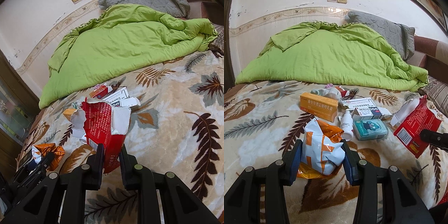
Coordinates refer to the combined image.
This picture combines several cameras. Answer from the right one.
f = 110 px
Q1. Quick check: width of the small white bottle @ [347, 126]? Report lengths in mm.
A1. 28 millimetres.

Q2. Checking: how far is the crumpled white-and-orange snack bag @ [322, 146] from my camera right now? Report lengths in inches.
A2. 3.5 inches.

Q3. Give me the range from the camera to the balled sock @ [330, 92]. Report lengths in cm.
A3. 27.3 centimetres.

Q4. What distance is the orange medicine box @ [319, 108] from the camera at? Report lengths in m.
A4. 0.270 metres.

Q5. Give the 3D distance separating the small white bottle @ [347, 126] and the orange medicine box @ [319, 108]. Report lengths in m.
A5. 0.088 metres.

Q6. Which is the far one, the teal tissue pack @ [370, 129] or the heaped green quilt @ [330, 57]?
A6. The heaped green quilt.

